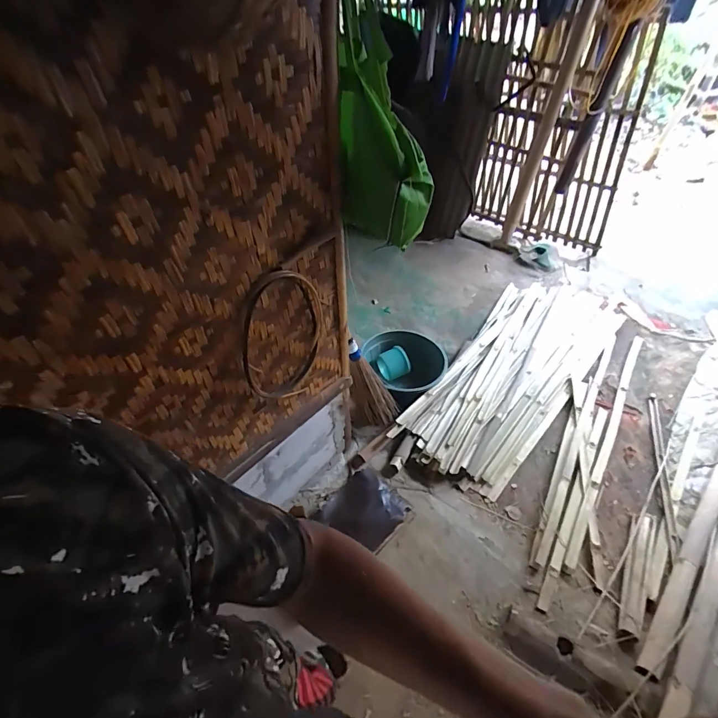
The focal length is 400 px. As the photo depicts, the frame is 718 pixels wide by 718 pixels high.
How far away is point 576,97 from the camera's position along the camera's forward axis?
212.6 cm

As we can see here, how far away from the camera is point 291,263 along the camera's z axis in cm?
88.9

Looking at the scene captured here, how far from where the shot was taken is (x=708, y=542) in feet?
4.78

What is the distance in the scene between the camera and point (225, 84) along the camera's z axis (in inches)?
25.05

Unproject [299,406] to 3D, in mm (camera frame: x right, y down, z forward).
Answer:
(-183, 146, 1234)

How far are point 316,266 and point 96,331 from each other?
49.9 cm

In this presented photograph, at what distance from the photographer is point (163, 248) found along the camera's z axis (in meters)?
0.68

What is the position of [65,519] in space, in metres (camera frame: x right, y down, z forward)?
(-0.121, 0.066, 0.165)

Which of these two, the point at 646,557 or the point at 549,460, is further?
the point at 549,460

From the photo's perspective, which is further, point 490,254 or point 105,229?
point 490,254

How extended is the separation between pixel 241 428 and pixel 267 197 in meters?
0.62

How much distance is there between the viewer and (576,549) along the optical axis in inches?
57.68

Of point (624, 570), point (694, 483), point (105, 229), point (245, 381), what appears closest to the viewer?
point (105, 229)

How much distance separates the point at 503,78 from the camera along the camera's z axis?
2.27 m

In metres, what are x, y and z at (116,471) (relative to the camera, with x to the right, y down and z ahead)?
(-0.113, 0.052, 0.186)

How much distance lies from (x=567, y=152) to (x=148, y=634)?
2801 millimetres

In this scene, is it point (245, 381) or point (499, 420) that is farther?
point (499, 420)

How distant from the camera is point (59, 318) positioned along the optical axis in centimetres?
59.8

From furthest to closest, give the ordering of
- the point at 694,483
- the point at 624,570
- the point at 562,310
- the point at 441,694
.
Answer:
the point at 562,310 > the point at 694,483 > the point at 624,570 > the point at 441,694

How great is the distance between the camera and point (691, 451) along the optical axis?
5.736ft

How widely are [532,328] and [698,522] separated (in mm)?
1088

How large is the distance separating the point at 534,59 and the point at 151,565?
2.81 meters

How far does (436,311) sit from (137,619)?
2.41 m
